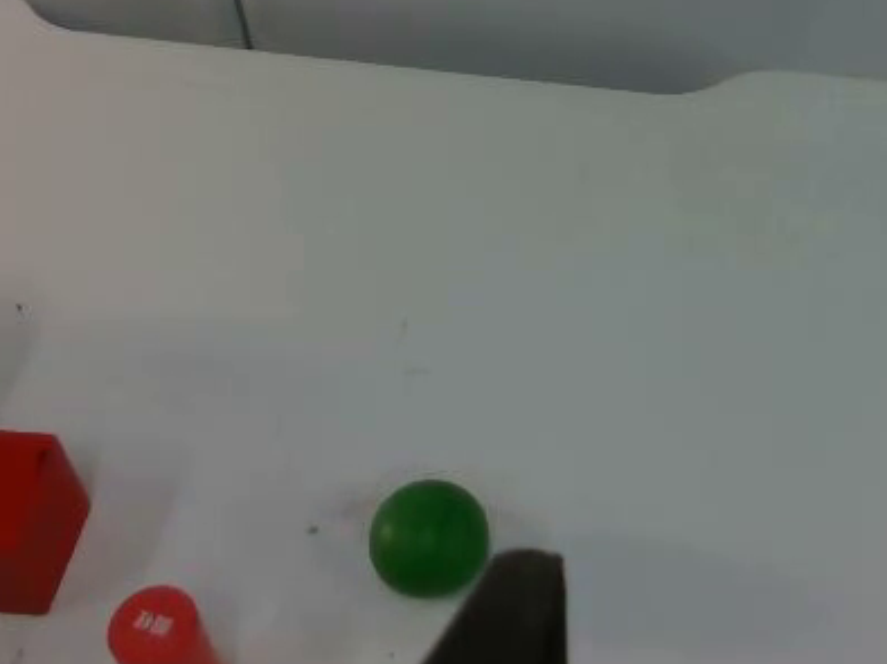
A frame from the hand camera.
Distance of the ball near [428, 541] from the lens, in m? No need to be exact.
approx. 0.50 m
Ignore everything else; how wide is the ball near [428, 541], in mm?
approx. 44 mm
